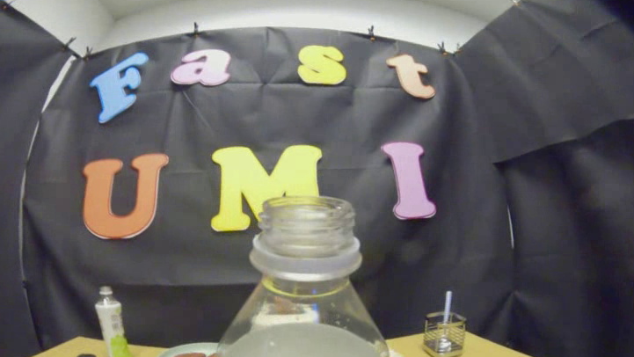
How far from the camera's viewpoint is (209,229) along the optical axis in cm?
76.3

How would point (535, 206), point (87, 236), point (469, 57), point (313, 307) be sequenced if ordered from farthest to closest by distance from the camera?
1. point (469, 57)
2. point (535, 206)
3. point (87, 236)
4. point (313, 307)

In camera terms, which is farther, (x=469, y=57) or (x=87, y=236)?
(x=469, y=57)

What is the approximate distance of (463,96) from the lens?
47.57 inches

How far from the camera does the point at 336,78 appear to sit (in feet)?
3.60

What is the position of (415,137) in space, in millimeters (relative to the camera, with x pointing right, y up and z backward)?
(376, 195, -1045)

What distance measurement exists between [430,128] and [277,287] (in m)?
1.12

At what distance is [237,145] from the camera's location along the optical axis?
893mm

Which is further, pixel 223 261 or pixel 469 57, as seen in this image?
pixel 469 57

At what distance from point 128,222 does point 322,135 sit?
70.9 cm

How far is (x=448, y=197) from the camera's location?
98.1 cm

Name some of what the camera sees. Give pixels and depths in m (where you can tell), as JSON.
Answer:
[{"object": "small green-and-white bottle", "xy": [112, 326], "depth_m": 0.417}, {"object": "glass holder", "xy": [443, 335]}]

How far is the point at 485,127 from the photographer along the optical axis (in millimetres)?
1121

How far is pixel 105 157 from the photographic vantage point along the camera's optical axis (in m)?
0.78

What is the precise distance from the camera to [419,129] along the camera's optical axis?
3.492ft

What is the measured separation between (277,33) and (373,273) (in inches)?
48.08

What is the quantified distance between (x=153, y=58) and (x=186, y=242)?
932 mm

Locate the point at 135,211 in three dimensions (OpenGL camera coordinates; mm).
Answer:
(-549, -86, -733)
